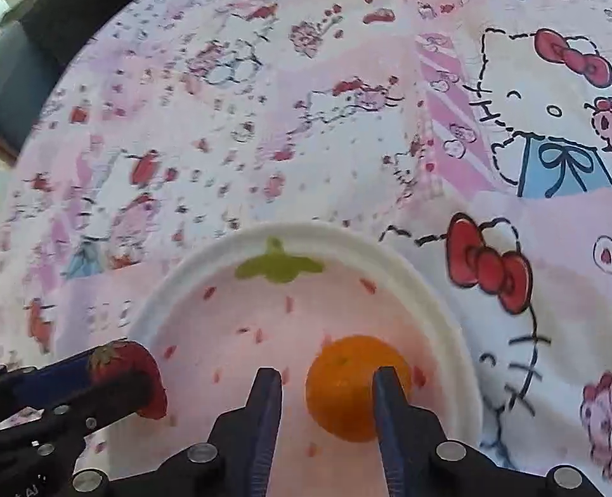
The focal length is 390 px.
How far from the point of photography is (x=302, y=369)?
189 millimetres

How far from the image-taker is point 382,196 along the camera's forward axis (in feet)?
0.627

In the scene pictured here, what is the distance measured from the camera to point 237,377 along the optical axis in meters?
0.202

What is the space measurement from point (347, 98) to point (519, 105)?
0.364ft

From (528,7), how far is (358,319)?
24.8cm

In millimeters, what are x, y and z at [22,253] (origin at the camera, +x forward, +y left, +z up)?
(308, 276, 2)

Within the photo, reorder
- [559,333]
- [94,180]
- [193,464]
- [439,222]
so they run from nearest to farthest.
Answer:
[193,464] → [559,333] → [439,222] → [94,180]

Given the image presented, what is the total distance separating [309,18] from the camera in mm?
315

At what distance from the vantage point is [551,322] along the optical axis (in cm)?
13.2

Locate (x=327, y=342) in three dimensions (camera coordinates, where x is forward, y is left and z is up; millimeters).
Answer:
(189, -10, -46)

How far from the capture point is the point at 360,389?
14.3cm

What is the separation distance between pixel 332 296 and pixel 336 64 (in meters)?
0.179

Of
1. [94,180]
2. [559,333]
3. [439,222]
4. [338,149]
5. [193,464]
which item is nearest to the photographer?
[193,464]

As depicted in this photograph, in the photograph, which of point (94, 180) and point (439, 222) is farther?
point (94, 180)

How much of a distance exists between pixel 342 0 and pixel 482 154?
0.234 metres

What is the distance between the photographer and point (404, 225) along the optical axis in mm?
178

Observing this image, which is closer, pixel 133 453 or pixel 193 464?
pixel 193 464

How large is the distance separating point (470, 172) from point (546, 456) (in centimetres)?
12.9

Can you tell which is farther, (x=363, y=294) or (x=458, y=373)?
(x=363, y=294)

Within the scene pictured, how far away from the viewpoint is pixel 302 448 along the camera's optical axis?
0.560ft

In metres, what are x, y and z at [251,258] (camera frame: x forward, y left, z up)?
(0.211, 0.030, -0.005)

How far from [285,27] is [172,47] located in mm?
150

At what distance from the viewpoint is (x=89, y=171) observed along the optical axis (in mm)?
329
